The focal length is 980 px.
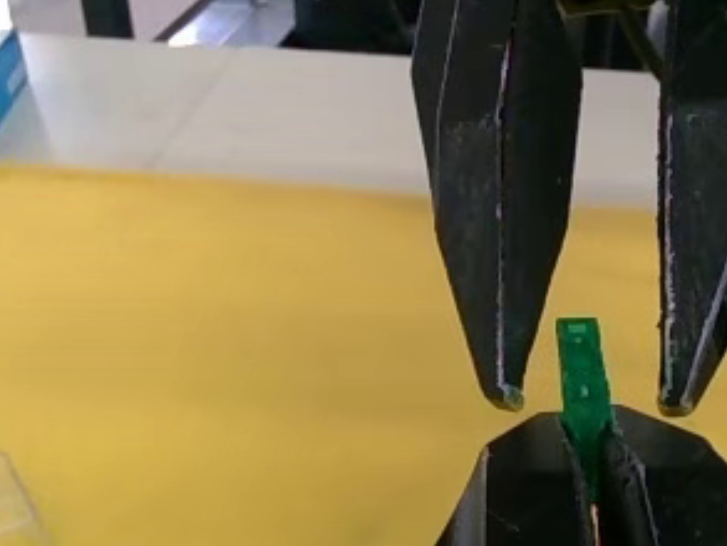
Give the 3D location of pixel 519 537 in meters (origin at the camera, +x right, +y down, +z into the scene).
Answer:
(0.011, 0.019, 0.068)

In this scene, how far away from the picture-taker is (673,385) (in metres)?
0.091

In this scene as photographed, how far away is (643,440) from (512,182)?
0.038 m

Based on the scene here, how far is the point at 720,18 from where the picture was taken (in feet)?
0.320

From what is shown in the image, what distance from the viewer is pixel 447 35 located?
119 mm

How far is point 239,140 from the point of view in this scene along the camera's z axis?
0.587 m

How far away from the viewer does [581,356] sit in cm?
9.3

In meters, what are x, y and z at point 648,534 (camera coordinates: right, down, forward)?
(0.021, 0.019, 0.068)

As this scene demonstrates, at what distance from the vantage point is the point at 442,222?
11.0 cm

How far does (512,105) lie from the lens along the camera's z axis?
11.3cm

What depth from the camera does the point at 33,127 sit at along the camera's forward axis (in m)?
0.607

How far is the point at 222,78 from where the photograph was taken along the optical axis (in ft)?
2.222

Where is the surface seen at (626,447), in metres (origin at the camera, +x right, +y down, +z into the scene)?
(0.022, 0.015, 0.079)
